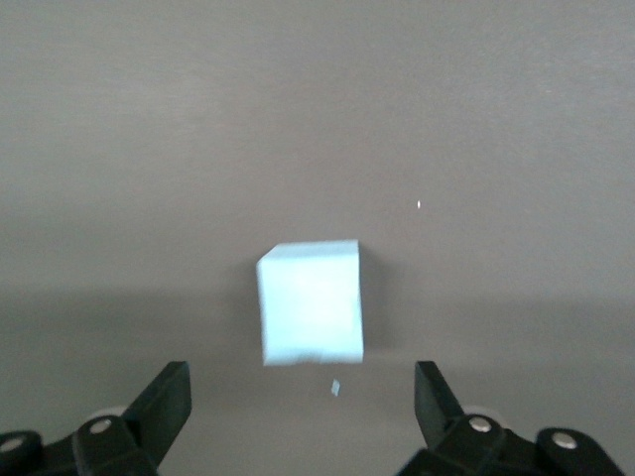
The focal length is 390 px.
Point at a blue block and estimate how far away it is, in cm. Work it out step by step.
Location: (308, 280)
Edge pixels: (261, 305), (361, 301)
Apparent size = √((361 − 261)² + (305 − 301)²) = 100 px
Real size ≈ 5.4 cm
Depth = focal length × real size / apparent size = 390 × 5.4 / 100 = 21.1 cm
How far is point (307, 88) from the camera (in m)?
0.26
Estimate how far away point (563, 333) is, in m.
0.27
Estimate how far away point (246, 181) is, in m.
0.27
